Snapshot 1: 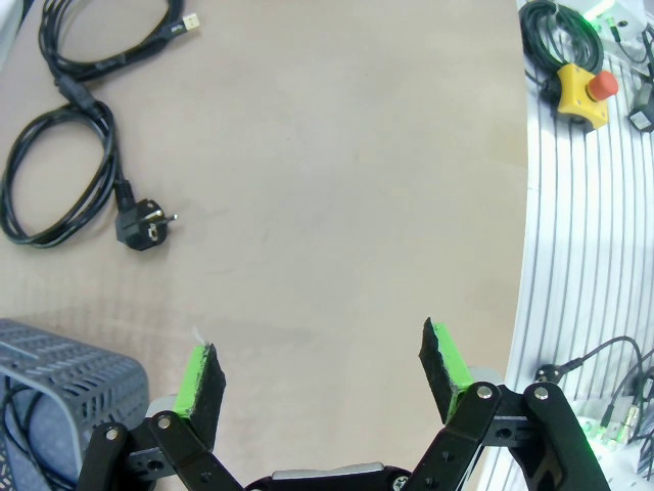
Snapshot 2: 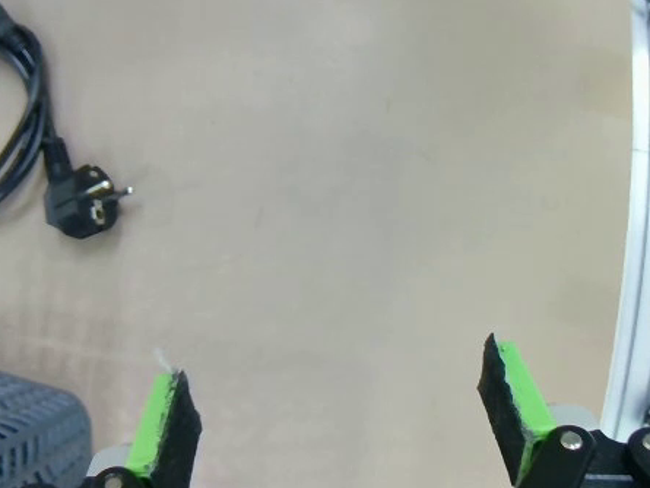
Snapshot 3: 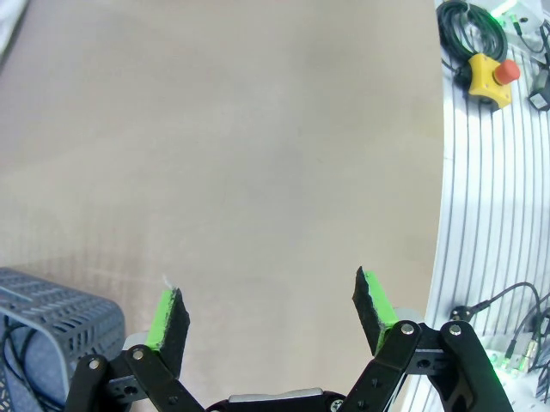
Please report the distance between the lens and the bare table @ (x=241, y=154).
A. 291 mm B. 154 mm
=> A
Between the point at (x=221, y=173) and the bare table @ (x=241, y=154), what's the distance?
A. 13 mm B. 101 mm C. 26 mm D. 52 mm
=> C
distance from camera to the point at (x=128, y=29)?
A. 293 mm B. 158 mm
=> A
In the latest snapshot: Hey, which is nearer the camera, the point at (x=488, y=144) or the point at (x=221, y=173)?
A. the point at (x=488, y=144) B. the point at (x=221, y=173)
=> B
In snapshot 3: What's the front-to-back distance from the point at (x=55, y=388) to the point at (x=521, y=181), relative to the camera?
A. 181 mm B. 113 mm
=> A
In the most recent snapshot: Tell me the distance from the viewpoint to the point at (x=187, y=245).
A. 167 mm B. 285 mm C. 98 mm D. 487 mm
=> B
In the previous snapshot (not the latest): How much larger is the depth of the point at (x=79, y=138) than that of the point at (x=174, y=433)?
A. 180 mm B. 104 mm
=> A
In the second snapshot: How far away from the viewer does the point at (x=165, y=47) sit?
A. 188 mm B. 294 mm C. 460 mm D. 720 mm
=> B
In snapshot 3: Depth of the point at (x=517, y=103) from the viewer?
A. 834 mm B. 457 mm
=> B
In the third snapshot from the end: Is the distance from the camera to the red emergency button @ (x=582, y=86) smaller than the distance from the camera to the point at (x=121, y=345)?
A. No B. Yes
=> A
